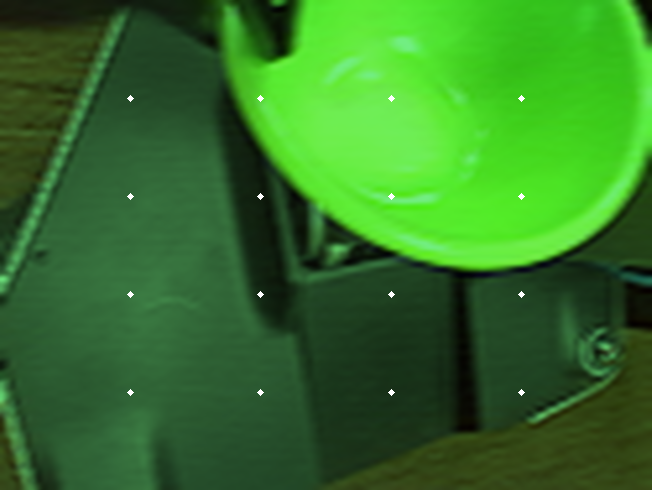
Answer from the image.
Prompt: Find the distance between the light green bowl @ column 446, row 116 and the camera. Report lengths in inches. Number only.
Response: 6.5

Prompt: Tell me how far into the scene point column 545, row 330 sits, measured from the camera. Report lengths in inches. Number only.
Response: 21.5

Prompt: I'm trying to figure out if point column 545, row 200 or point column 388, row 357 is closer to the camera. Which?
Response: point column 545, row 200

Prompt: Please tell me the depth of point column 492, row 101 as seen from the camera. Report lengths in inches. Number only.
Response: 6.4

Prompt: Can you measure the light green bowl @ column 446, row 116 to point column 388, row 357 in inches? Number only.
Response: 14.9

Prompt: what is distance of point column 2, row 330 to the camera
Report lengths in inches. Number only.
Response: 13.4

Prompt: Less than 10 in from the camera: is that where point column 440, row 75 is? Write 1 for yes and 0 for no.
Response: 1

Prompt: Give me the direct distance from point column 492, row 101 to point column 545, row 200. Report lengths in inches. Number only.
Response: 1.7

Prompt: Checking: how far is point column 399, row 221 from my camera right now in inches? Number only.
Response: 5.2

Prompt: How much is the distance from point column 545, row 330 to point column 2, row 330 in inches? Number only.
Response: 20.9

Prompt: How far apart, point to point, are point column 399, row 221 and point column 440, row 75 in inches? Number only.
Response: 2.6

